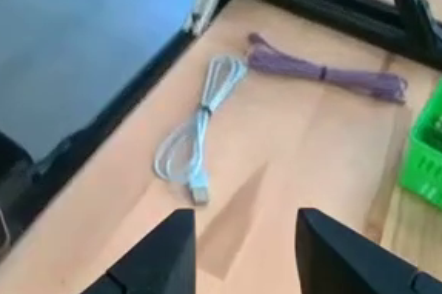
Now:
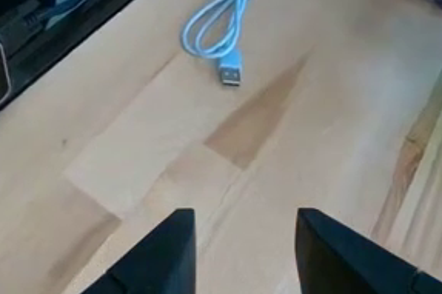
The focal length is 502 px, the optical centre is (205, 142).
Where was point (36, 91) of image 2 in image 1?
[31, 237]
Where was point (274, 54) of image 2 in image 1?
[237, 167]
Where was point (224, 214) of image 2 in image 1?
out of view
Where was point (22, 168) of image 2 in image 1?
out of view
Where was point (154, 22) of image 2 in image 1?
[128, 156]
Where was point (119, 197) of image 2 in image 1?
out of view
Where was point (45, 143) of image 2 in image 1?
[44, 284]
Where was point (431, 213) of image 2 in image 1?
hidden
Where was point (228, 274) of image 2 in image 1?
out of view
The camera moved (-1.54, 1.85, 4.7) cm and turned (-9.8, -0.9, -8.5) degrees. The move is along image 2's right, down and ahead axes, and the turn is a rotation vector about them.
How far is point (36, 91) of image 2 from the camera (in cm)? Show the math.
Same point in image 1: (31, 237)
Lens distortion: small
Without the rotation = (31, 237) rotated by (9.8, 0.9, 8.5) degrees = (36, 125)
Parallax in y = 125 − 91 = 34 px
Pixels from centre = 125 − 142 = -17 px
Depth = (focal length × move down − pixels from centre × move ahead) ÷ parallax = (502 × 1.85 − (-17) × 4.7) ÷ 34 = (928.7 − (-79.9)) ÷ 34 = 1008.6 ÷ 34 = 29.7 cm
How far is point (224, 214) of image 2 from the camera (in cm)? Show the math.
Same point in image 1: out of view, so can't triangulate
Estimated depth ≈ 28.4 cm
